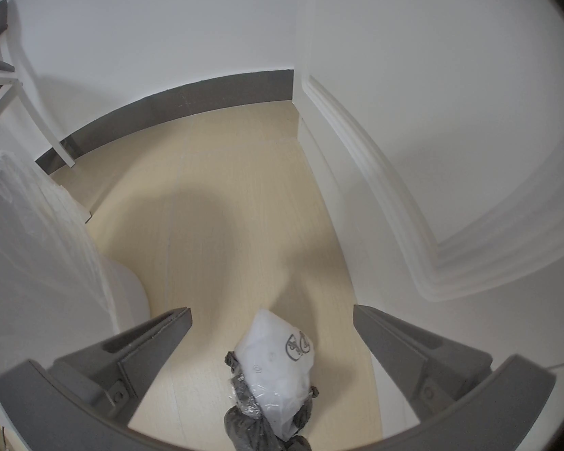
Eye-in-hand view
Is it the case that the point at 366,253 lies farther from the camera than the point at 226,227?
no

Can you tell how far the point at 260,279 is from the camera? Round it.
23 centimeters

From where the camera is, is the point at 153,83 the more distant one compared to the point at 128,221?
yes

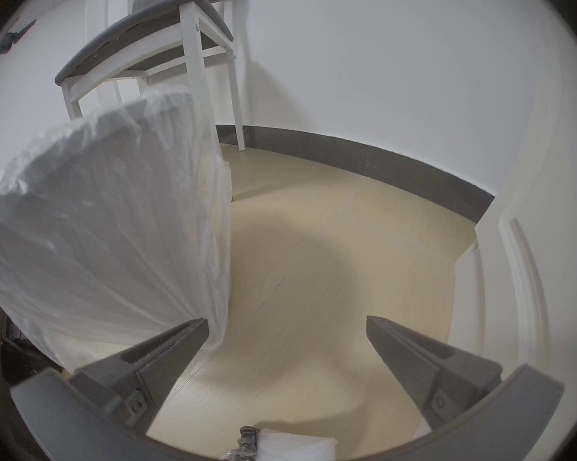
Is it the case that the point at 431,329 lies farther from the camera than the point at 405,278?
no

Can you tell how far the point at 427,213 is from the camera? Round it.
36 centimeters

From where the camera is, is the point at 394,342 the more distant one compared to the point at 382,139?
no

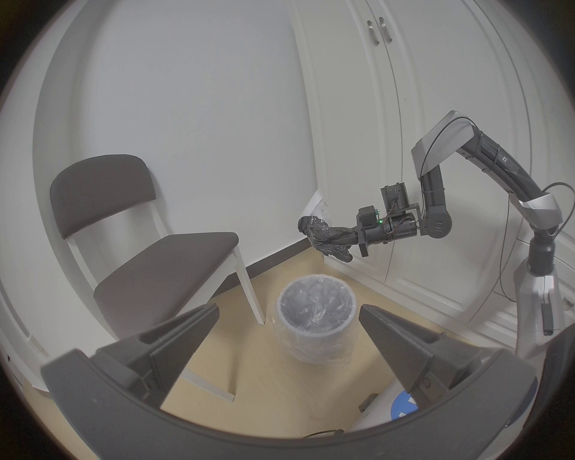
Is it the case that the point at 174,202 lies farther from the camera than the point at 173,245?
yes

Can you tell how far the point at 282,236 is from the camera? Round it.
98 centimeters

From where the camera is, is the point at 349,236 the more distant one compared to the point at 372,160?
no

